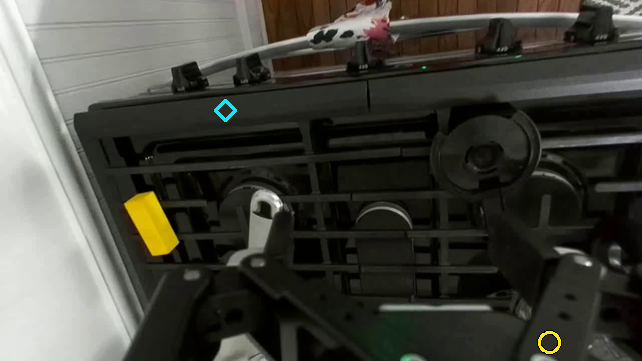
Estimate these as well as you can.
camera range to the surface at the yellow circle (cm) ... 7.3
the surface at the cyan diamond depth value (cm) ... 41.6
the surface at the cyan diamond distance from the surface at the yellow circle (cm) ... 39.3
